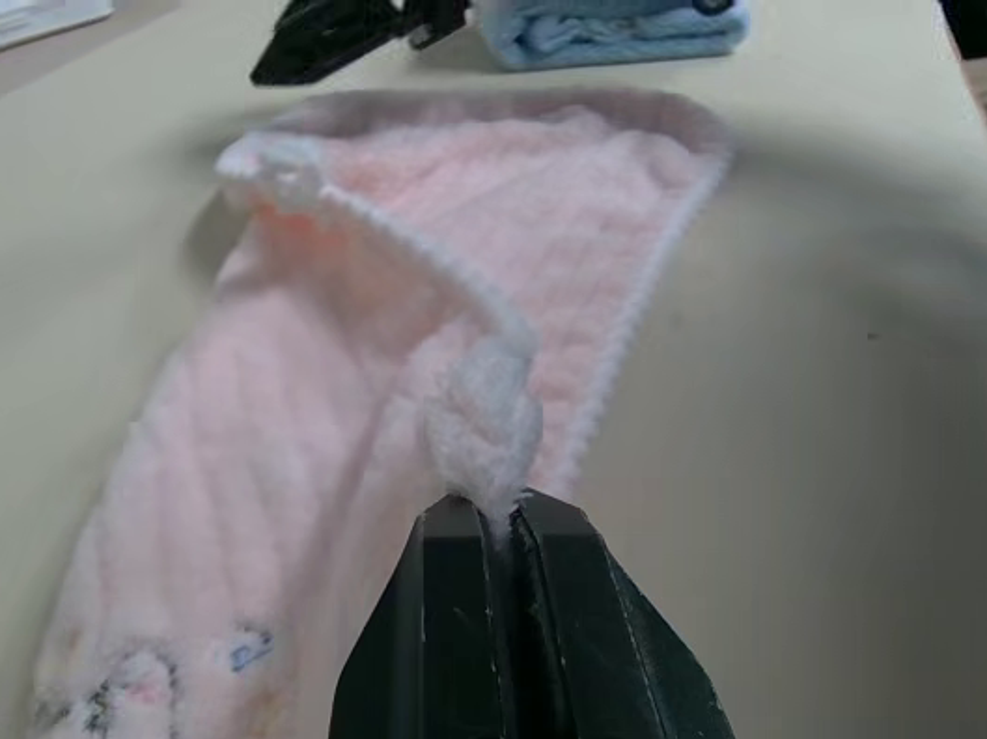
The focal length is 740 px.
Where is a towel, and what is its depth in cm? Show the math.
Pixel: (528, 32)
Edge pixels: (482, 34), (745, 34)
Size in pixels = 745 - 482 = 263 px
Real size ≈ 16.0 cm
Distance = focal length · real size / size in pixels = 740 · 16.0 / 263 = 45.0 cm
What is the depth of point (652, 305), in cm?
24.8
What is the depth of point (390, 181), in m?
0.305
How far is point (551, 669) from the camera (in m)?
0.062
